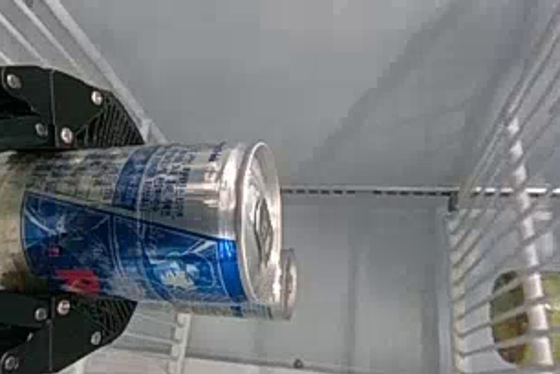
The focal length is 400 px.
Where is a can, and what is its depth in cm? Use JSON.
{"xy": [141, 224], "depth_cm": 11.7}
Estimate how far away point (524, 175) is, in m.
0.25
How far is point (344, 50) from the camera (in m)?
0.25
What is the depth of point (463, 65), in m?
0.25
